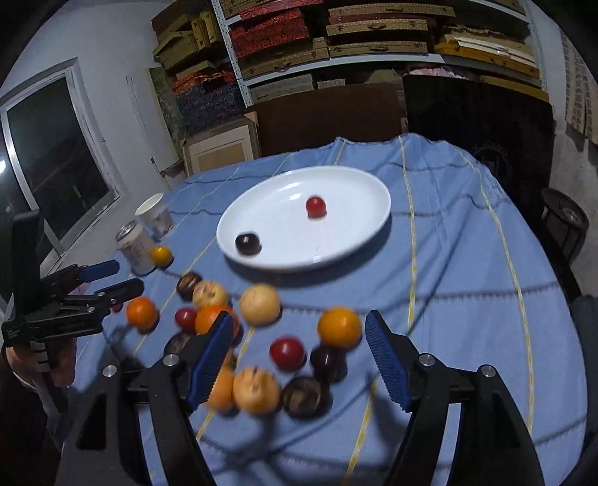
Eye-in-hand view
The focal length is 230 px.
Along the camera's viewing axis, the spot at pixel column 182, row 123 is 1.402 metres out.
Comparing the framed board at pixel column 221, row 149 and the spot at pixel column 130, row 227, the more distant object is the framed board at pixel column 221, row 149.
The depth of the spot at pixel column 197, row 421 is 0.160 metres.
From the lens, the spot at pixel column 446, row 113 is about 0.809 metres away.
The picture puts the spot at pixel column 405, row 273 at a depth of 0.225 metres.
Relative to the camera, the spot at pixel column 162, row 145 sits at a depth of 1.302 metres.
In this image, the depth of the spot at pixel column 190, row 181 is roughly 0.681 metres.
